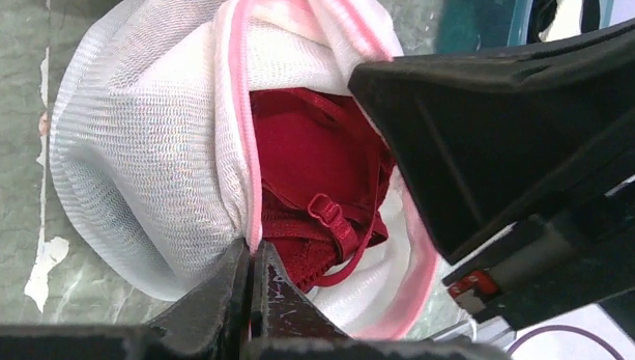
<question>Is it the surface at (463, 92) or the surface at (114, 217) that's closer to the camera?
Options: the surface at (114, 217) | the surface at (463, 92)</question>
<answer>the surface at (463, 92)</answer>
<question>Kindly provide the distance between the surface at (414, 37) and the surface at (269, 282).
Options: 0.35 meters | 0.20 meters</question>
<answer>0.35 meters</answer>
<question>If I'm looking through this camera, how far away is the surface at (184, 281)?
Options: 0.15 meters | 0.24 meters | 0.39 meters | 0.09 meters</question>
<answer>0.15 meters</answer>
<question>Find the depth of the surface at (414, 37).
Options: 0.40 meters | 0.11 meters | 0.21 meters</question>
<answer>0.40 meters</answer>
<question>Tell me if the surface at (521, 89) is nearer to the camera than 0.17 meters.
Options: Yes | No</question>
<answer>Yes</answer>
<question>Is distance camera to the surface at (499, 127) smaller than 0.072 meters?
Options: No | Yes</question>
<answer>No</answer>
